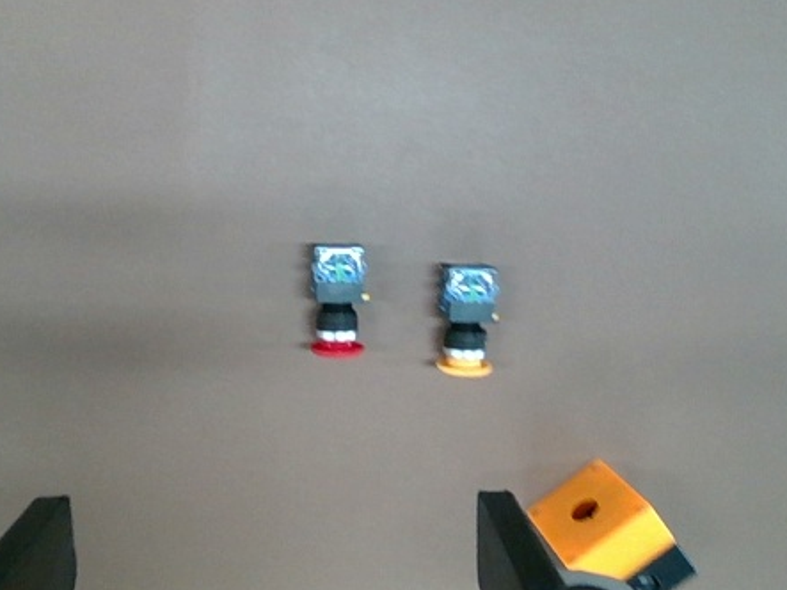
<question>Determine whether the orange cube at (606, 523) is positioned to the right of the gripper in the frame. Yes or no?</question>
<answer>yes</answer>
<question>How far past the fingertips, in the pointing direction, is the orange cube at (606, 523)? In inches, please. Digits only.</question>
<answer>11.4</answer>
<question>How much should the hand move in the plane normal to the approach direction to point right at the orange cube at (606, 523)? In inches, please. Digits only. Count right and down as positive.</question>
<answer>(8.3, 6.3)</answer>
